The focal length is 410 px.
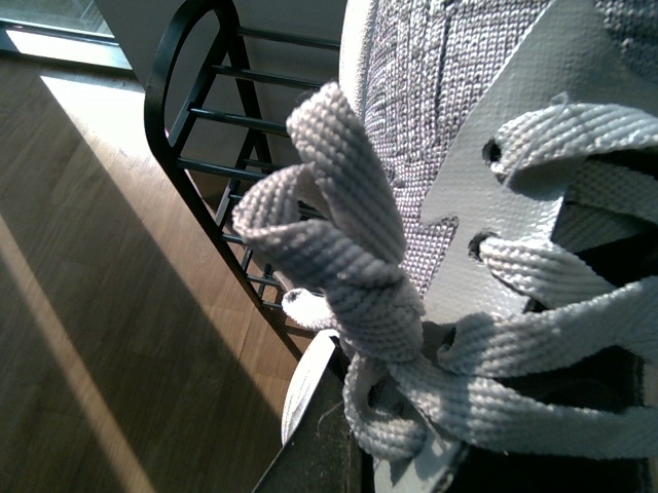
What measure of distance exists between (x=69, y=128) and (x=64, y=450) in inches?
26.67

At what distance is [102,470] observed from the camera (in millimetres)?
647

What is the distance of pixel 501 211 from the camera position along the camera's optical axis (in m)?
0.072

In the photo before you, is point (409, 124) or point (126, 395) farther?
point (126, 395)

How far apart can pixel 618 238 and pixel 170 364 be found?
2.455ft

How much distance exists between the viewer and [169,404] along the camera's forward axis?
2.260ft

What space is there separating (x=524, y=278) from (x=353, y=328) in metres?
0.029

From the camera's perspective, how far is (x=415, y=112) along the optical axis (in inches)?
3.49

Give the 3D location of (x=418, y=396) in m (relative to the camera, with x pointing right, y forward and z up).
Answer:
(0.014, 0.066, -0.023)

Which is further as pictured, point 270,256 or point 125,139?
point 125,139

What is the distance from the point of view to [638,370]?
66 millimetres

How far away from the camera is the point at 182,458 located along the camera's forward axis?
25.89 inches

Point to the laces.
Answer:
[350,267]

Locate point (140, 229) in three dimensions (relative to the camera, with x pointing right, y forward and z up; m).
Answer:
(-0.378, 0.822, 0.046)

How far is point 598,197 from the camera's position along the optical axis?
68 mm

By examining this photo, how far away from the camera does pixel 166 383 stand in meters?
0.701

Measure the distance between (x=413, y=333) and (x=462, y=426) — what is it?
15 millimetres

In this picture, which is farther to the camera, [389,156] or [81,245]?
[81,245]
